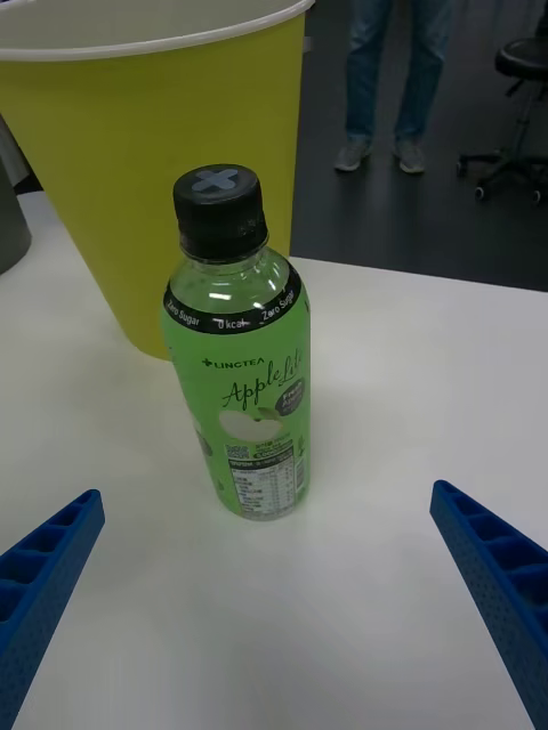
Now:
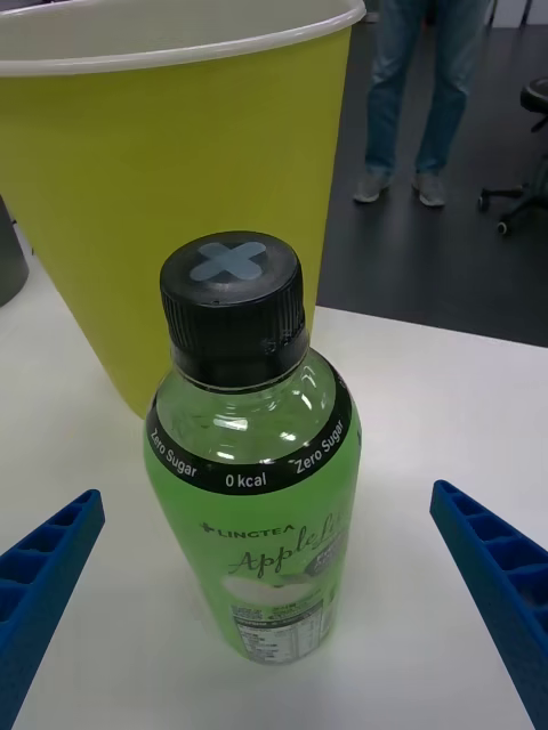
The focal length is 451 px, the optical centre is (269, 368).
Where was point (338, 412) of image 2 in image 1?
[290, 285]
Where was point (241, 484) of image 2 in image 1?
[228, 326]
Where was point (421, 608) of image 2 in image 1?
[376, 478]
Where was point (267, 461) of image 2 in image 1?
[244, 311]
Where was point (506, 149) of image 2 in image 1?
[484, 114]
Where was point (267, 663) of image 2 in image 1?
[256, 517]
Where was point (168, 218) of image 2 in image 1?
[166, 171]
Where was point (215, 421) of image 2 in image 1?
[210, 286]
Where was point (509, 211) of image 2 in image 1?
[487, 176]
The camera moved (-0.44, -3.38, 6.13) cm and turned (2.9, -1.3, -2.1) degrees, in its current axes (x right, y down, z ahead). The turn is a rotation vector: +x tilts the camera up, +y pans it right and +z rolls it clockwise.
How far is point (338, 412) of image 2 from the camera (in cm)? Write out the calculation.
In image 1: (290, 285)
Lens distortion: small
With the camera's turn undone = (290, 285) rotated by (-2.9, 1.3, 2.1) degrees = (303, 309)
Shift in y = 309 - 412 = -103 px
Pixels from centre = 309 - 368 = -59 px
Depth = (focal length * move down - pixels from centre * move ahead) / shift = (451 * (-3.38) - (-59) * 6.13) / (-103) = (-1524.38 - (-361.67)) / (-103) = -1162.71 / (-103) = 11.3 cm
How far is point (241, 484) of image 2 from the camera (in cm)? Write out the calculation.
In image 1: (228, 326)
Lens distortion: small
With the camera's turn undone = (228, 326) rotated by (-2.9, 1.3, 2.1) degrees = (240, 348)
Shift in y = 348 - 484 = -136 px
Pixels from centre = 348 - 368 = -20 px
Depth = (focal length * move down - pixels from centre * move ahead) / shift = (451 * (-3.38) - (-20) * 6.13) / (-136) = (-1524.38 - (-122.6)) / (-136) = -1401.78 / (-136) = 10.3 cm
